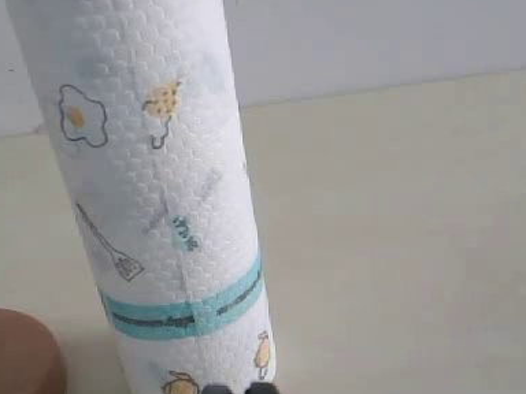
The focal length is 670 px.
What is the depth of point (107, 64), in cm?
24.1
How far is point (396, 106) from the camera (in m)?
0.641
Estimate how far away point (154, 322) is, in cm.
30.8
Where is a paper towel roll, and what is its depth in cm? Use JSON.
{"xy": [119, 30], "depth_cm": 23.5}
